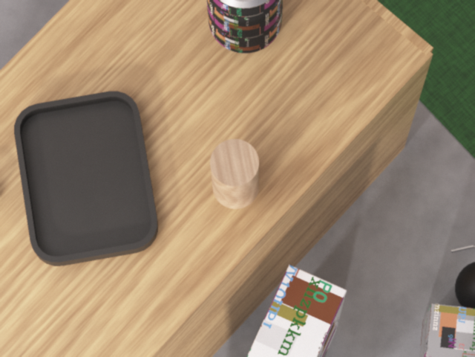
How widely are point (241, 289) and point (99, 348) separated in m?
0.189

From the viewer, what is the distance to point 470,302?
1.698m

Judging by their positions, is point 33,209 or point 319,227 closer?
point 33,209

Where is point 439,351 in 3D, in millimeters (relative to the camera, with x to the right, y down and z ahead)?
(197, 169, 1637)

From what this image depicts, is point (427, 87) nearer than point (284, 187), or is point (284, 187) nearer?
point (284, 187)

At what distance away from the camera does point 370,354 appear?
1.731 metres

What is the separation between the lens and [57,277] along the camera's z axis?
4.740 feet

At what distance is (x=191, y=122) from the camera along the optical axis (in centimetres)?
147.9

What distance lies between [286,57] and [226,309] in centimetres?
25.3

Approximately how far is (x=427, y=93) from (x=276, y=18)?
49.47 inches

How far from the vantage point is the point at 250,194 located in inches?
56.21

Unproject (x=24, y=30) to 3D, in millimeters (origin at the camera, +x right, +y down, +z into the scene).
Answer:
(-233, -162, 1826)

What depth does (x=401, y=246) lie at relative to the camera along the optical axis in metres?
1.760

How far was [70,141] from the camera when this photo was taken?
1.473 metres

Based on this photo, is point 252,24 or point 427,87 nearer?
point 252,24

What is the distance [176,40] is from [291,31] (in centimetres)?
10.3

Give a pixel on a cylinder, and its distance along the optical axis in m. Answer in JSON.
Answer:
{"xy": [234, 173], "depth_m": 1.385}

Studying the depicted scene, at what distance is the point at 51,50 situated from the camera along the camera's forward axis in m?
1.498
